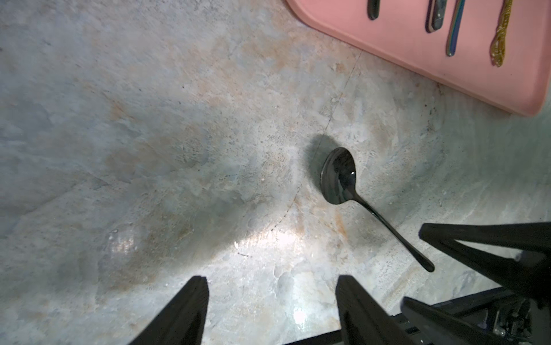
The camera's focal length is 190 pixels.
Q: How far do the fingertips need to slide left or right to match up with the pink tray at pixel 337,18?
A: 1.9 inches to the right
Q: Is the slim black spoon at pixel 337,181 on the gripper's right or left side?
A: right
Q: Quick check: fingertips to the slim black spoon at pixel 337,181, along the approach axis, how far?
A: approximately 2.9 inches
Q: Tell me whether the jaws would still fall short of the pink tray at pixel 337,18 once pushed 7.3 inches along their axis.
A: no
